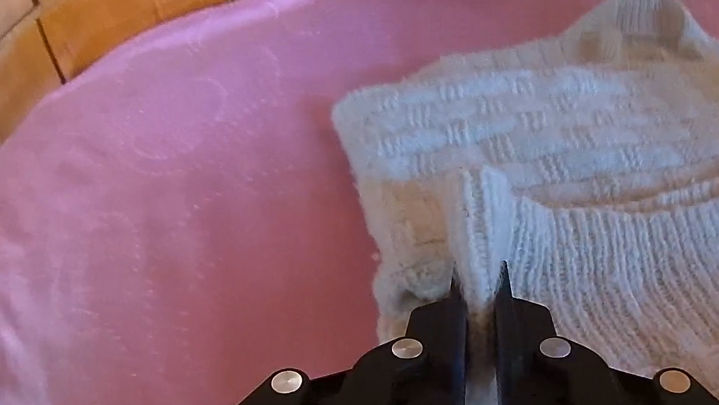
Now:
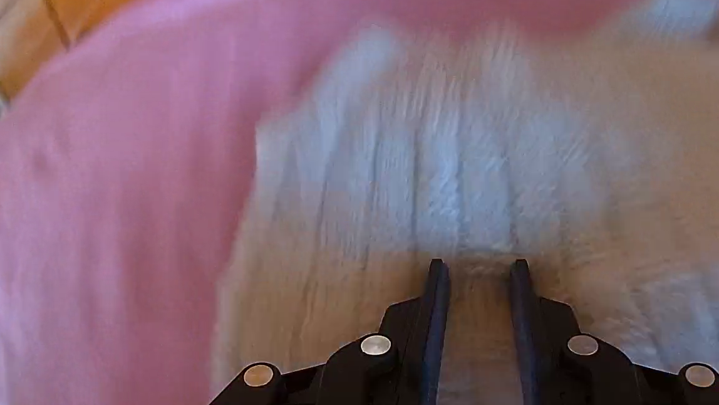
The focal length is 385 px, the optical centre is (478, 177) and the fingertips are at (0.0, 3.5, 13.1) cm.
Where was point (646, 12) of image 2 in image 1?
[605, 13]
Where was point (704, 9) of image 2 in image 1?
[648, 7]
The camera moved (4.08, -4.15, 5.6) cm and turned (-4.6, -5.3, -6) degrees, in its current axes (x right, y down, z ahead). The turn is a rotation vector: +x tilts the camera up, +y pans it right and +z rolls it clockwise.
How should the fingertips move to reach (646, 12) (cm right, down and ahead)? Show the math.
Same point in image 1: (605, 13)
Lens distortion: large, but it mostly cancels out here
Without the rotation = (605, 13) rotated by (4.6, 5.3, 6) degrees = (671, -15)
Parallax in y = -15 − 12 = -27 px
Pixels from centre = -15 − 177 = -192 px
Depth = (focal length × move down − pixels from centre × move ahead) ÷ parallax = (385 × (-4.15) − (-192) × 5.6) ÷ (-27) = (-1597.75 − (-1075.2)) ÷ (-27) = -522.55 ÷ (-27) = 19.4 cm
Right of the camera ≈ 9.8 cm
Down from the camera ≈ -9.6 cm
Offset = (right, down, depth) − fingertips = (9.8, -9.6, 19.4) − (0.0, 3.5, 13.1) = (9.8, -13.1, 6.3) cm
Between the fingers? no
